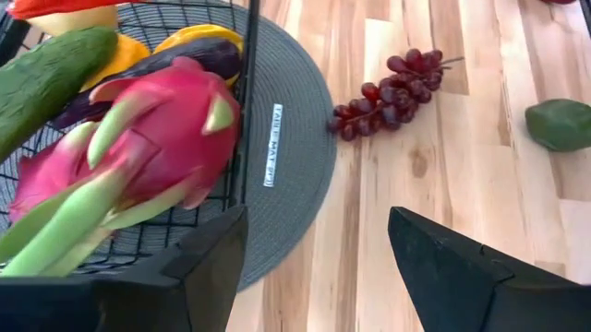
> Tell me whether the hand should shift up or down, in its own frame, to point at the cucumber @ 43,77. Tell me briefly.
Move up.
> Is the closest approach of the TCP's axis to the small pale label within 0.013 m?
no
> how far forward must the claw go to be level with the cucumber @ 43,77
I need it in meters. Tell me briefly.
0.129 m from the fingertips.
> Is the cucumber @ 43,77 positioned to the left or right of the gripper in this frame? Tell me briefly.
Left, that's it.
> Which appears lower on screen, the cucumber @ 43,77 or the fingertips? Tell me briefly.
The fingertips are lower in the picture.
